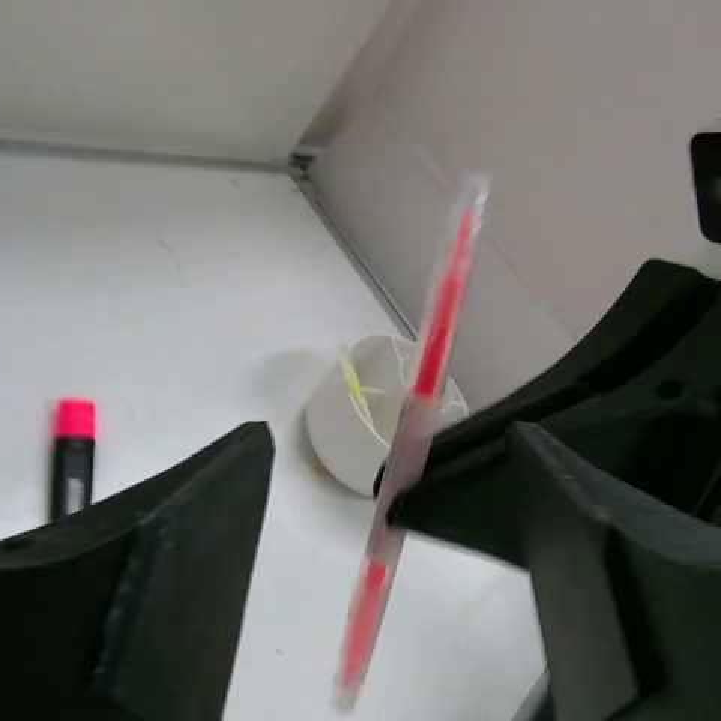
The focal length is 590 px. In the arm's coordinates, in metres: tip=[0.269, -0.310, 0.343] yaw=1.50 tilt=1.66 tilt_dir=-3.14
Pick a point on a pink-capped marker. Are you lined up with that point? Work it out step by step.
Pink-capped marker: at (71, 451)
Where the gripper would land if lowered vertically: (389, 433)
Error right in the image ≈ -0.065 m
Error up in the image ≈ 0.162 m (measured in the arm's xy plane; from this camera angle, the point appears below the landing spot)
Image right, in the arm's axes = (cos(yaw), sin(yaw)) = (cos(1.50), sin(1.50)) = (0.071, 0.997)
Image up, in the arm's axes = (-sin(yaw), cos(yaw)) = (-0.997, 0.071)
Move = error right × image right + error up × image up = -0.065 × (0.071, 0.997) + 0.162 × (-0.997, 0.071) = (-0.166, -0.053) m
Goal = tip + move = (0.269, -0.310) + (-0.166, -0.053) = (0.103, -0.363) m
Distance to move = √((-0.166)² + (-0.053)²) = 0.174 m
Lined up (within 0.02 m)? 0.174 ≥ 0.02, so no
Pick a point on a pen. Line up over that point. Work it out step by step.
Pen: at (424, 376)
Where the gripper would land if lowered vertically: (389, 433)
Error right in the image ≈ -0.001 m
Error up in the image ≈ 0.005 m
Image right, in the arm's axes = (cos(yaw), sin(yaw)) = (cos(1.50), sin(1.50)) = (0.071, 0.997)
Image up, in the arm's axes = (-sin(yaw), cos(yaw)) = (-0.997, 0.071)
Move = error right × image right + error up × image up = -0.001 × (0.071, 0.997) + 0.005 × (-0.997, 0.071) = (-0.005, -0.001) m
Goal = tip + move = (0.269, -0.310) + (-0.005, -0.001) = (0.264, -0.311) m
Distance to move = √((-0.005)² + (-0.001)²) = 0.005 m
Already lined up (within 0.02 m)? 0.005 < 0.02, so yes
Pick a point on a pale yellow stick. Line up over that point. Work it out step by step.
Pale yellow stick: at (356, 383)
Where the gripper would land if lowered vertically: (389, 433)
Error right in the image ≈ 0.115 m (measured in the arm's xy plane; from this camera angle, the point appears left of the landing spot)
Error up in the image ≈ 0.268 m
Image right, in the arm's axes = (cos(yaw), sin(yaw)) = (cos(1.50), sin(1.50)) = (0.071, 0.997)
Image up, in the arm's axes = (-sin(yaw), cos(yaw)) = (-0.997, 0.071)
Move = error right × image right + error up × image up = 0.115 × (0.071, 0.997) + 0.268 × (-0.997, 0.071) = (-0.259, 0.134) m
Goal = tip + move = (0.269, -0.310) + (-0.259, 0.134) = (0.010, -0.176) m
Distance to move = √((-0.259)² + 0.134²) = 0.292 m
Already lined up (within 0.02 m)? 0.292 ≥ 0.02, so no
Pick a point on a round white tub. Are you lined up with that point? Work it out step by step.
Round white tub: at (341, 428)
Where the gripper would land if lowered vertically: (389, 433)
Error right in the image ≈ 0.126 m (measured in the arm's xy plane; from this camera angle, the point appears left of the landing spot)
Error up in the image ≈ 0.248 m
Image right, in the arm's axes = (cos(yaw), sin(yaw)) = (cos(1.50), sin(1.50)) = (0.071, 0.997)
Image up, in the arm's axes = (-sin(yaw), cos(yaw)) = (-0.997, 0.071)
Move = error right × image right + error up × image up = 0.126 × (0.071, 0.997) + 0.248 × (-0.997, 0.071) = (-0.238, 0.143) m
Goal = tip + move = (0.269, -0.310) + (-0.238, 0.143) = (0.031, -0.167) m
Distance to move = √((-0.238)² + 0.143²) = 0.278 m
Lined up (within 0.02 m)? 0.278 ≥ 0.02, so no
